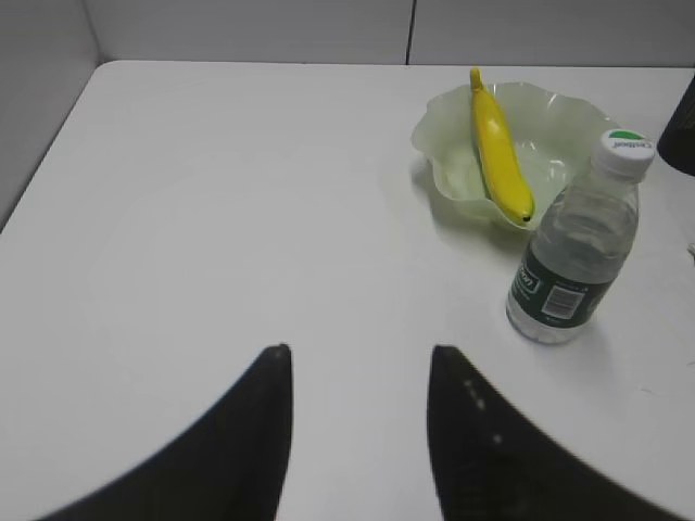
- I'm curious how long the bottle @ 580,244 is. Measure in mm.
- around 164 mm
